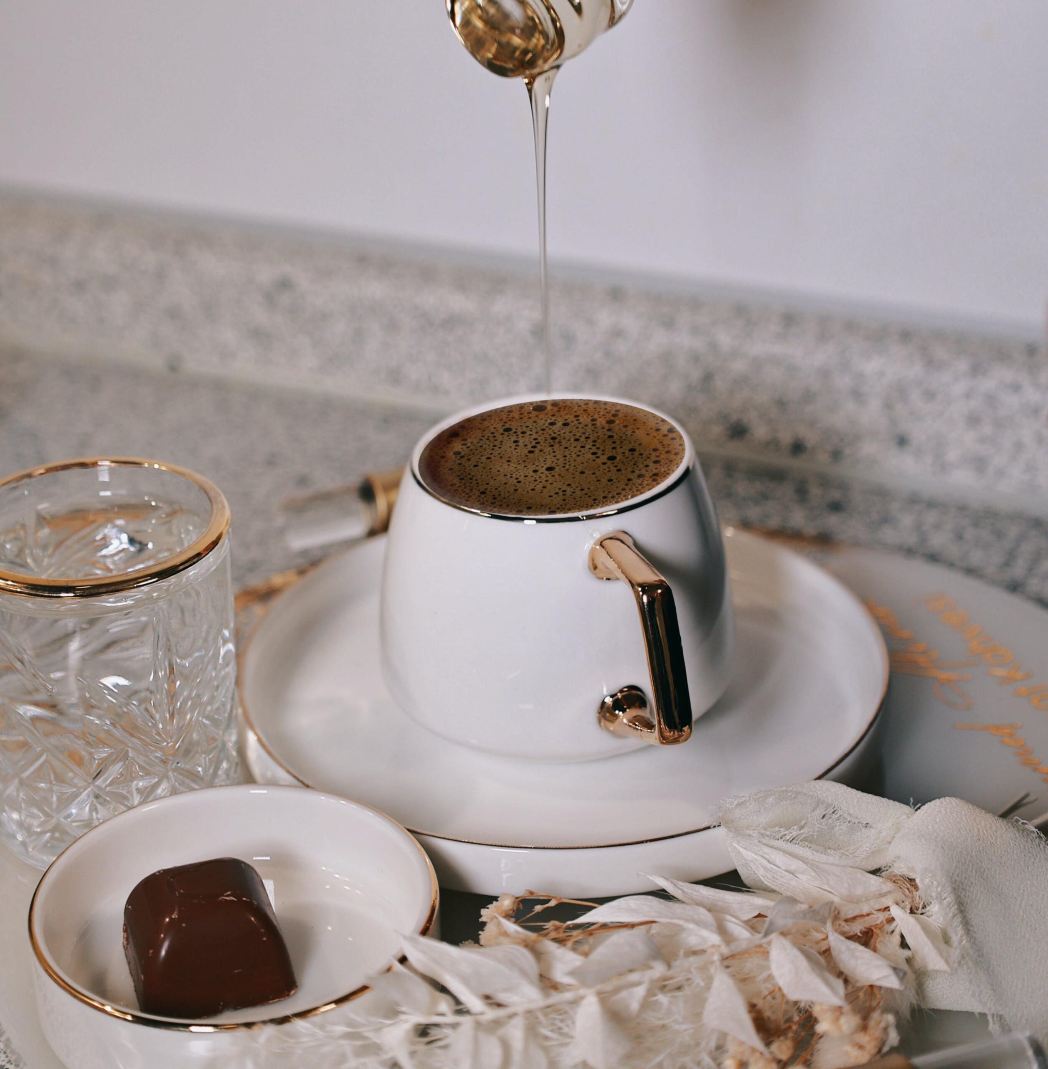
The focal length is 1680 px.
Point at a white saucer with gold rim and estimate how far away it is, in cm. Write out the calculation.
Pixel: (566, 803)
Edges: (245, 744), (876, 718)
Span in pixels = sqrt((876 - 245)**2 + (744 - 718)**2) = 632 px
True span ~ 12.7 cm
Distance from the camera = focal length * true span / span in pixels = 1680 * 12.7 / 632 = 33.8 cm
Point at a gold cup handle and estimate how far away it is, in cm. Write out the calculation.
Pixel: (658, 649)
Edges: (623, 531), (662, 745)
Span in pixels = sqrt((662 - 623)**2 + (745 - 531)**2) = 218 px
True span ~ 3.9 cm
Distance from the camera = focal length * true span / span in pixels = 1680 * 3.9 / 218 = 30.1 cm
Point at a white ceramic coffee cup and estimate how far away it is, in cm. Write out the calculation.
Pixel: (557, 618)
Edges: (384, 618), (730, 615)
Span in pixels = sqrt((730 - 384)**2 + (618 - 615)**2) = 346 px
True span ~ 6.5 cm
Distance from the camera = focal length * true span / span in pixels = 1680 * 6.5 / 346 = 31.6 cm
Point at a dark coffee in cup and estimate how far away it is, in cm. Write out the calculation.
Pixel: (551, 457)
Edges: (418, 468), (683, 447)
Span in pixels = sqrt((683 - 418)**2 + (468 - 447)**2) = 266 px
True span ~ 5.3 cm
Distance from the camera = focal length * true span / span in pixels = 1680 * 5.3 / 266 = 33.5 cm
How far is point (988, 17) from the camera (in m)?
0.412
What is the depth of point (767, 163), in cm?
45.3
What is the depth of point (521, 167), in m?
0.486
